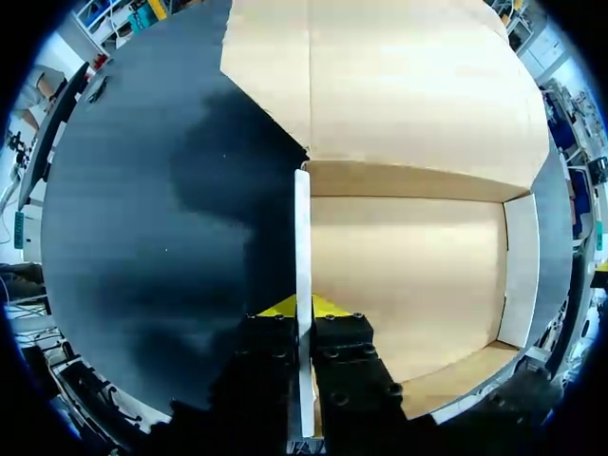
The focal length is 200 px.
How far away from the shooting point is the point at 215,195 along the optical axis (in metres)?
0.119

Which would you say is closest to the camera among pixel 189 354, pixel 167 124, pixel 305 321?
pixel 305 321

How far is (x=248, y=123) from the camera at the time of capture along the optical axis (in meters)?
0.127

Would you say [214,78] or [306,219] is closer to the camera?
[306,219]

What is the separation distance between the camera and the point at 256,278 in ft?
0.375

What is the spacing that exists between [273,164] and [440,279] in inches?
5.69

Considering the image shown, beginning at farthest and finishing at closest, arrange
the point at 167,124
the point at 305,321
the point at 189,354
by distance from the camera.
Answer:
1. the point at 167,124
2. the point at 189,354
3. the point at 305,321

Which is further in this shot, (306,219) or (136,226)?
(136,226)

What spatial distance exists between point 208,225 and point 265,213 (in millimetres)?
38

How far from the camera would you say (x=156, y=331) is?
10.7 cm

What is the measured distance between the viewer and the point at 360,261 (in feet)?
0.397

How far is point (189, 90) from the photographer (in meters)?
0.132

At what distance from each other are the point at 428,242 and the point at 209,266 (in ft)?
0.473

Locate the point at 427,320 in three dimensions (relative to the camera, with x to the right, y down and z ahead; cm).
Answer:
(9.4, 7.5, 12.0)

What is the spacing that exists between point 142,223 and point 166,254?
35 millimetres

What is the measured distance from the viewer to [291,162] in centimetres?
12.4

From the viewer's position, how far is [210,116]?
0.128m

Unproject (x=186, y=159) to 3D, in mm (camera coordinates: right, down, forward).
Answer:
(-87, -47, 123)

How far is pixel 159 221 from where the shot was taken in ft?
0.383

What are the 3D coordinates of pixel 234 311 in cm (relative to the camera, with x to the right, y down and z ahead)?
(-4.5, 5.5, 11.1)

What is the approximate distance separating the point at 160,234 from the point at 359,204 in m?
0.138

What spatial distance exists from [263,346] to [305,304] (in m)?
0.028

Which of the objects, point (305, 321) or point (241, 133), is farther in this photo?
point (241, 133)
